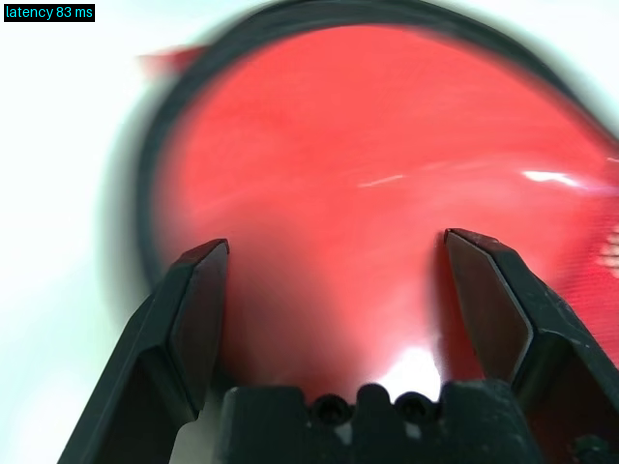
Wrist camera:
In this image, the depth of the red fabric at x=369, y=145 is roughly 0.142 meters.
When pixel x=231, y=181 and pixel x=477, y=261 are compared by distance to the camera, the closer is pixel x=477, y=261.
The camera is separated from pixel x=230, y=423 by 0.061 meters.
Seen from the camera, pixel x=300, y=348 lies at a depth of 0.121 meters.
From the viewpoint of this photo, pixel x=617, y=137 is 0.151 meters away.
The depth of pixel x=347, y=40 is 0.164 meters.
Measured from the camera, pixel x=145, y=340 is 0.076 meters away.
